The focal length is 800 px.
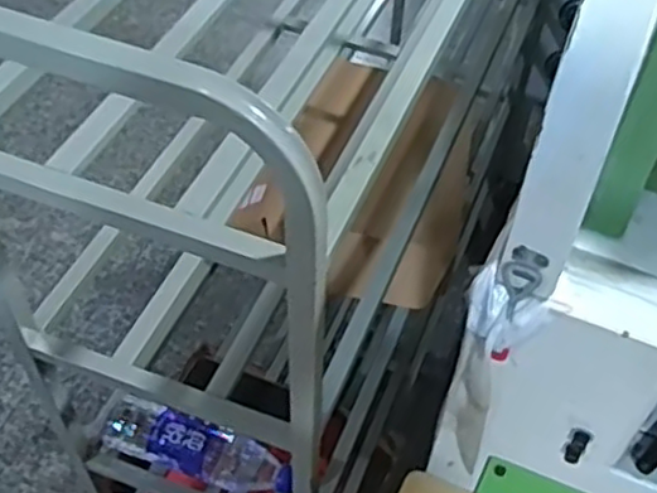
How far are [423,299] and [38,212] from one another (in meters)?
1.279

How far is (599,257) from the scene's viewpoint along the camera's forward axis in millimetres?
558

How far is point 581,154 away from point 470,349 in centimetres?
20.3

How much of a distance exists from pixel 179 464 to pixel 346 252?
0.335m

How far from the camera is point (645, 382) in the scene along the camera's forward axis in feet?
1.789

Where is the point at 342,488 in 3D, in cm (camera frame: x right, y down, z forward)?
(2.3, 36.3, 117.8)

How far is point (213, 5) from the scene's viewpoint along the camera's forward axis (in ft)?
2.302

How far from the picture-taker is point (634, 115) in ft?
1.831

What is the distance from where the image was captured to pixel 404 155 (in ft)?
3.789

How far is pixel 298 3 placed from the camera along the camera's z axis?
1119 millimetres

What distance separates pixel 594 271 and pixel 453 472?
0.273 metres

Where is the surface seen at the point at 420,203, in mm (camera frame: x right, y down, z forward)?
(105, -47, 891)

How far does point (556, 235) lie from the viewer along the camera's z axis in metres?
0.490

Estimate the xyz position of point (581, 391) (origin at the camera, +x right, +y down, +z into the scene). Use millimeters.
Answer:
(189, 108, 578)

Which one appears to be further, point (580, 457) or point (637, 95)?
point (580, 457)

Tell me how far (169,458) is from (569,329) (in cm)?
53.0

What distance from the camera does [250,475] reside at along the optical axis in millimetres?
915

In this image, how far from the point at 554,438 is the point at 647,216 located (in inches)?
7.54

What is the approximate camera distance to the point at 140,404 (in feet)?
3.084
